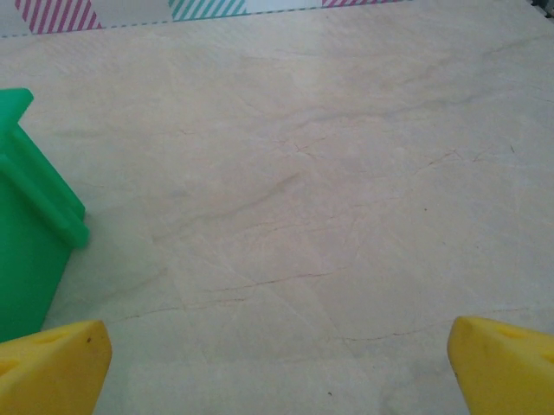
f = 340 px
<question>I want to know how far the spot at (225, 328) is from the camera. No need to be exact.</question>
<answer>16 cm.</answer>
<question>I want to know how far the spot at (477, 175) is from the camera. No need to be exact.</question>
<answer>20 cm.</answer>
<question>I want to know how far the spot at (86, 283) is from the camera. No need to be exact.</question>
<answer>18 cm.</answer>
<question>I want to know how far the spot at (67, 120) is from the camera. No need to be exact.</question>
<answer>27 cm.</answer>
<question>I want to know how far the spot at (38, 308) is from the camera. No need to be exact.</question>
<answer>16 cm.</answer>
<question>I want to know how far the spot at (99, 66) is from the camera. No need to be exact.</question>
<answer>32 cm.</answer>
